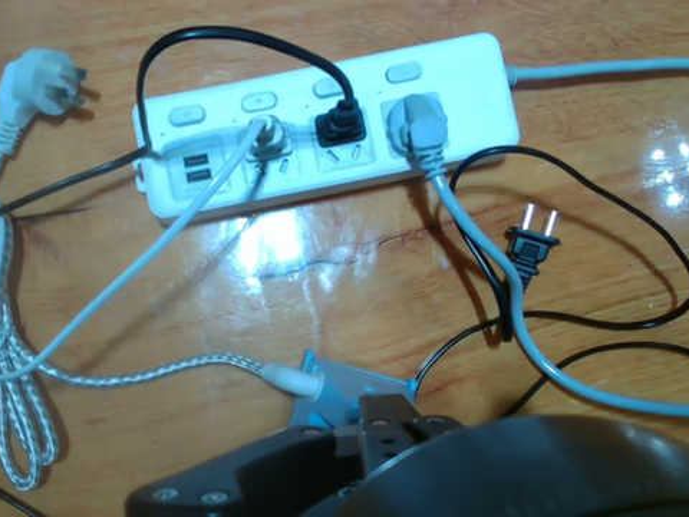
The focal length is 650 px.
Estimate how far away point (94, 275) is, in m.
0.39
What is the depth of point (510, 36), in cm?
40.5
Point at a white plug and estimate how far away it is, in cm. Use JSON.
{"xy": [39, 84], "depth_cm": 37.4}
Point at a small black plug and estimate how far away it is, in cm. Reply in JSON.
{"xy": [530, 246], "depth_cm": 37.6}
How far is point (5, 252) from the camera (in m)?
0.38
